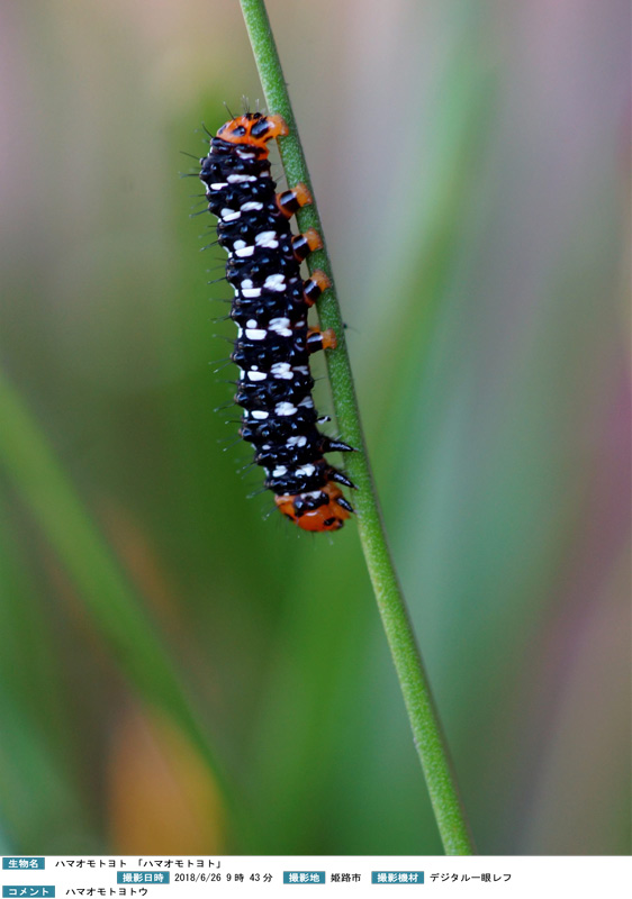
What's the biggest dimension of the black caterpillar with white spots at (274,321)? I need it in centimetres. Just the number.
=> 3.5
